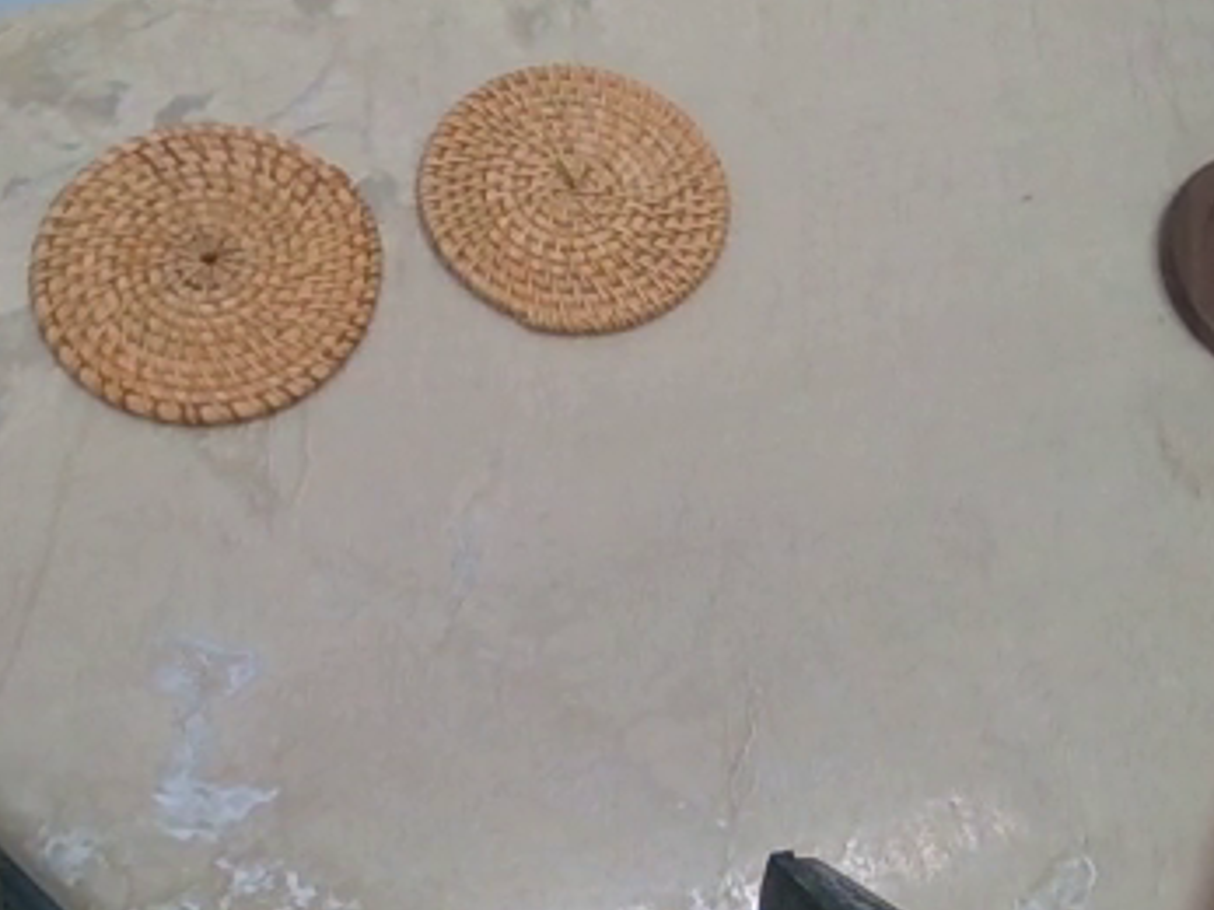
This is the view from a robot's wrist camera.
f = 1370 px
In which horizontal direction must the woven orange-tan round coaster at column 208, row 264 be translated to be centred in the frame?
Right.
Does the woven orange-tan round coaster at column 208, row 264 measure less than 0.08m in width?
No.
